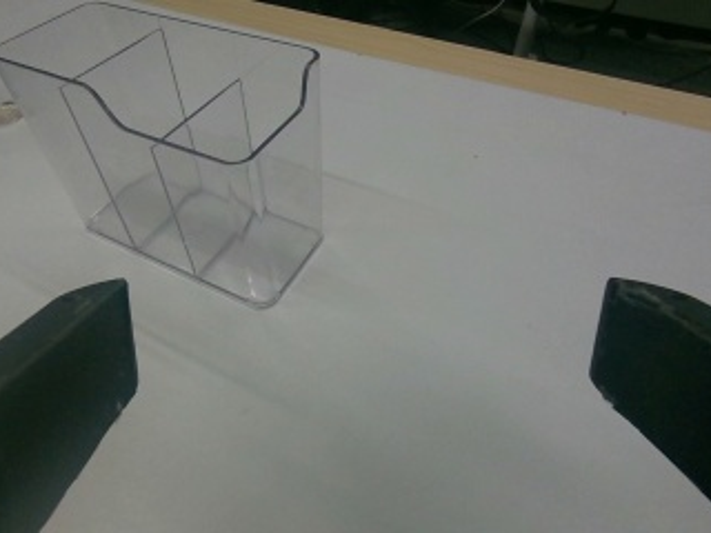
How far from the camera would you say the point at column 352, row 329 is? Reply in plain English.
Along the camera's viewing axis, the point at column 352, row 329 is 8.8in out.
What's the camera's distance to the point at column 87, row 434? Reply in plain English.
The point at column 87, row 434 has a depth from the camera of 2.8in.
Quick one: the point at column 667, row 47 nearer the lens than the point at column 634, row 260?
no
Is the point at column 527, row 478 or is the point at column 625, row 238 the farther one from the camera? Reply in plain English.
Ranking the point at column 527, row 478 and the point at column 625, row 238 by depth, the farther comes out as the point at column 625, row 238.
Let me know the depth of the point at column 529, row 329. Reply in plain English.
The point at column 529, row 329 is at a depth of 8.9in.
